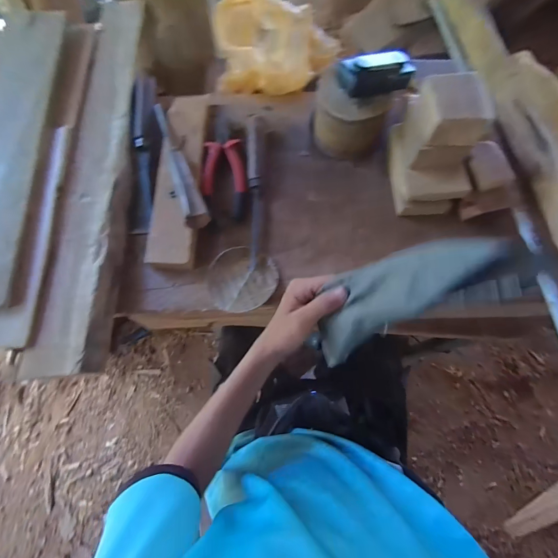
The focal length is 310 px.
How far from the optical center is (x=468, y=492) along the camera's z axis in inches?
37.54

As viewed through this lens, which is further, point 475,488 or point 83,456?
point 83,456

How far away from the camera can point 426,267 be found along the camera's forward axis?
22.0 centimetres

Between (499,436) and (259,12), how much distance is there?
127.9cm

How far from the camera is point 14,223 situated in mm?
389

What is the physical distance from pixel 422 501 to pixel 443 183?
37.1 cm

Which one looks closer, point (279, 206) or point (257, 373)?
point (257, 373)

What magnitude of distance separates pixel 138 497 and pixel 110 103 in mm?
525

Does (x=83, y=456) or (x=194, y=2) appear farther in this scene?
(x=83, y=456)

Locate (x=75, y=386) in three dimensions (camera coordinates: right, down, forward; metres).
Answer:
(-0.790, 0.417, 1.175)

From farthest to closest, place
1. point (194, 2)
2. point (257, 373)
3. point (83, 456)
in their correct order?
point (83, 456)
point (194, 2)
point (257, 373)

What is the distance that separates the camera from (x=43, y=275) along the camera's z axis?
38.2 centimetres

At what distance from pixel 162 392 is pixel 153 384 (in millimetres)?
50

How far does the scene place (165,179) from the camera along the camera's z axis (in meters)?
0.44

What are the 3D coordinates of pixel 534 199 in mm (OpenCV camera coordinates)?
(355, -110, 445)

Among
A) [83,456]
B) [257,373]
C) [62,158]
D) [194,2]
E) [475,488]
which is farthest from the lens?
[83,456]

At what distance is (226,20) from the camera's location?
0.45 metres

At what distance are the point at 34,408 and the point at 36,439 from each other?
0.12 meters

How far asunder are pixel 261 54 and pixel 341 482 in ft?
1.82

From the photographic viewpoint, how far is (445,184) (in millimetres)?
420

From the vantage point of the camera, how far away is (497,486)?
954 millimetres

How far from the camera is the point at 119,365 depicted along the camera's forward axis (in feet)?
3.76

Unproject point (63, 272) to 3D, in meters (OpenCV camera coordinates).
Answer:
(-0.273, -0.008, 0.387)
